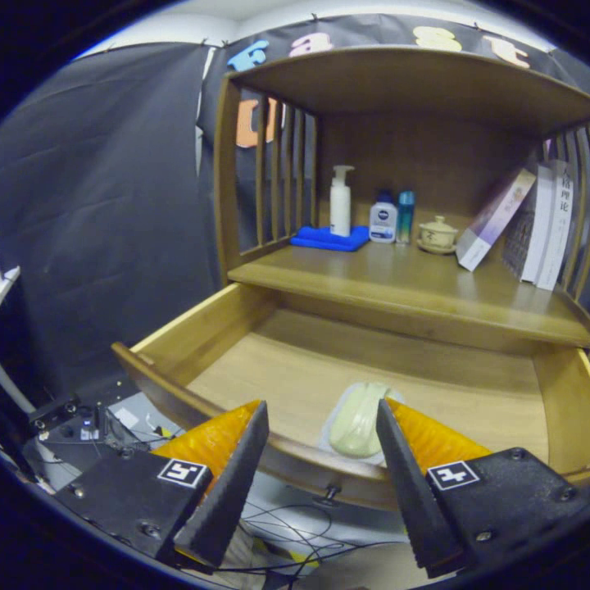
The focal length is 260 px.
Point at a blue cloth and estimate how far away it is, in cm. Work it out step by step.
Position in the image: (313, 238)
Endpoints: (290, 239), (368, 238)
Size in pixels = sqrt((368 - 290)**2 + (239 - 238)**2) = 78 px
Real size ~ 16.3 cm
Distance = focal length * real size / size in pixels = 260 * 16.3 / 78 = 54.3 cm
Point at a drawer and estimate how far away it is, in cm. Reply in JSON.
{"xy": [270, 347], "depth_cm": 38.9}
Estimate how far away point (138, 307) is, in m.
0.94
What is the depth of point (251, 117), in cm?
82.0
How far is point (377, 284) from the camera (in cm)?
34.4
